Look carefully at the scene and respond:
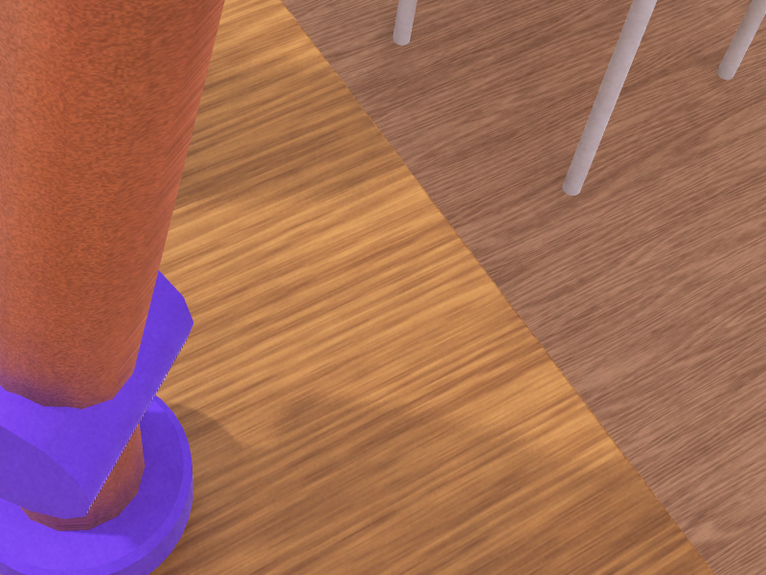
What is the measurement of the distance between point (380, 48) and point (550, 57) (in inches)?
10.92

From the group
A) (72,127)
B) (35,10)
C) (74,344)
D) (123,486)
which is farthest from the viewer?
(123,486)

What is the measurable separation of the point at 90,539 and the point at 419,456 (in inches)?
7.01

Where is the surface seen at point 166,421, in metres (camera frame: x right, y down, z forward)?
(-0.108, 0.067, 0.623)

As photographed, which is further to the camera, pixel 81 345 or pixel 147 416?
pixel 147 416

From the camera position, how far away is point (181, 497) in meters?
0.604

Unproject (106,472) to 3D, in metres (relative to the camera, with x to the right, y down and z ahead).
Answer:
(-0.110, 0.074, 0.499)

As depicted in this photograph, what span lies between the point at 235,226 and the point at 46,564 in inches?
9.26

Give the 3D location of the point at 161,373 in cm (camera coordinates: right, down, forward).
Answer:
(-9.3, 3.6, 52.3)

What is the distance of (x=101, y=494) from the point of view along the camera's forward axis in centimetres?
56.5

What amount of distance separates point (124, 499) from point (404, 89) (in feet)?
4.734

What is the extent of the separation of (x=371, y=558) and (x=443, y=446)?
75mm

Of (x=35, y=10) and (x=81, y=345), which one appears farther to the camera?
(x=81, y=345)

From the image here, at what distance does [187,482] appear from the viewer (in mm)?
610

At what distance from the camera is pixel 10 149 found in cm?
33.2

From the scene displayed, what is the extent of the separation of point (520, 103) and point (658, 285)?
376 millimetres

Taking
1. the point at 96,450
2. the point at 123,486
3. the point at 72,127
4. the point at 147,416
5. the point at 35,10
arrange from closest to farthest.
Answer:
the point at 35,10
the point at 72,127
the point at 96,450
the point at 123,486
the point at 147,416

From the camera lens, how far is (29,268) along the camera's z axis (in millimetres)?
384

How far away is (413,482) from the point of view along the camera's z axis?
65.8cm

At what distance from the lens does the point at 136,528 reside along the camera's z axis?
1.942 ft

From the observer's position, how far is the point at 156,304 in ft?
1.685

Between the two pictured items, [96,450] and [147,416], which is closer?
[96,450]

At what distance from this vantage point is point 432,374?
69.4 cm
